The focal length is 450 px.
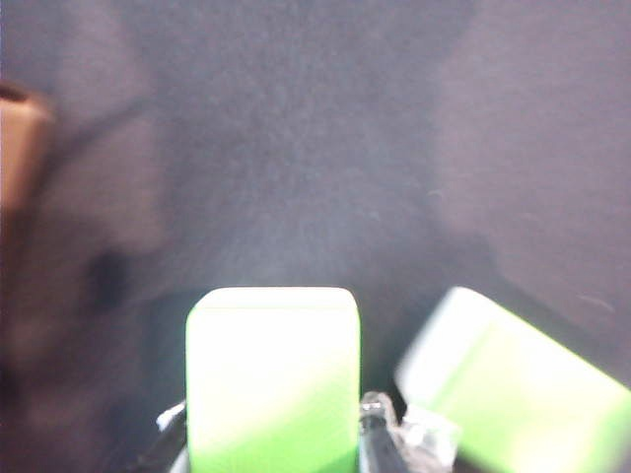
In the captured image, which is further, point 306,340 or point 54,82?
point 54,82

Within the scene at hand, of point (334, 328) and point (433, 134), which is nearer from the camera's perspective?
point (334, 328)

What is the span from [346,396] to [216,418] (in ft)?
0.079

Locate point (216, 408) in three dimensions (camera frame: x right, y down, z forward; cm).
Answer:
(-2.0, 3.1, 8.2)

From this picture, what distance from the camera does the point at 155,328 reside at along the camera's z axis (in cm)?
11.6

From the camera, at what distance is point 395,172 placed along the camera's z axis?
0.375 ft

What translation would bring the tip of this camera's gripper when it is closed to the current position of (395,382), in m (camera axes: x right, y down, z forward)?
(0.028, 0.000, 0.023)

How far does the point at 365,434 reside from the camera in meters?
0.089

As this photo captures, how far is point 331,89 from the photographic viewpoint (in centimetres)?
10.9

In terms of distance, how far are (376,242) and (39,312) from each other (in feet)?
0.285

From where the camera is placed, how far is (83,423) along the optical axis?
0.389 feet

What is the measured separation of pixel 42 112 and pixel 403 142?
8.7 cm

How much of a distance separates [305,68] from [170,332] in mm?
75

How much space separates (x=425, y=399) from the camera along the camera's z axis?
0.098 metres

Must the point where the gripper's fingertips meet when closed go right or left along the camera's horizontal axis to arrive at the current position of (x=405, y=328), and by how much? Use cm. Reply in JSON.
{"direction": "right", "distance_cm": 3.1}

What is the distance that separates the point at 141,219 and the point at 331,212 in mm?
47

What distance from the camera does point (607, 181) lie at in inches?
4.72

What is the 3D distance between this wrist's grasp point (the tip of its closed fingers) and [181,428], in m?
0.020

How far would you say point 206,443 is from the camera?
83 millimetres

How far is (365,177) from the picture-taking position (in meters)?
0.114

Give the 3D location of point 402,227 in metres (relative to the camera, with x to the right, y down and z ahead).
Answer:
(0.021, -0.003, 0.117)

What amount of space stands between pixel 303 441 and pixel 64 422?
74mm

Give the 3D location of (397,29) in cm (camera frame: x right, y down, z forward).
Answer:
(1.8, -5.0, 10.8)

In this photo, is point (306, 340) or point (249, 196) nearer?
point (306, 340)
